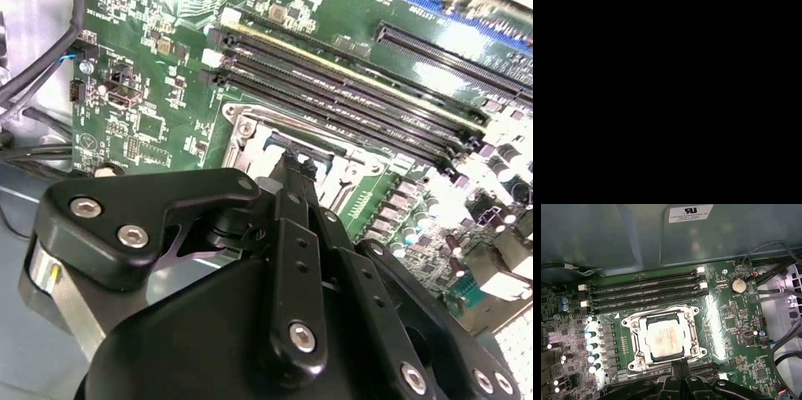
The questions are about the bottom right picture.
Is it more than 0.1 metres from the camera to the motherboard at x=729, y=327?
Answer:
yes
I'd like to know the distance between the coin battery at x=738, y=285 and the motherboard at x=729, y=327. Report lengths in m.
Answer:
Just about 0.059 metres.
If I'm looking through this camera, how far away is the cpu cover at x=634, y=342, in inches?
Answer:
Somewhere near 8.0 inches.
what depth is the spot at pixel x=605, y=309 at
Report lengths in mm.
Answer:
About 204 millimetres from the camera.
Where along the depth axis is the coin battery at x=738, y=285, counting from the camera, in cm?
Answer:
It's roughly 22.3 centimetres from the lens.
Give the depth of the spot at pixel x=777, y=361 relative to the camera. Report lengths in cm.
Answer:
Looks like 22.5 centimetres.
